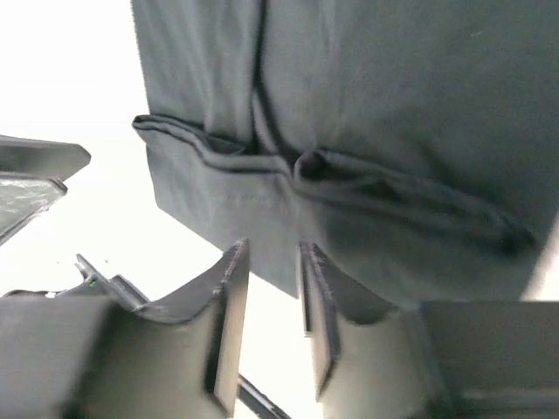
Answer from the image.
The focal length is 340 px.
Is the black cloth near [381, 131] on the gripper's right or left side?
right
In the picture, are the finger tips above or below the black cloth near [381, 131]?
below
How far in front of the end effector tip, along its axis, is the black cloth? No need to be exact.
about 3 centimeters
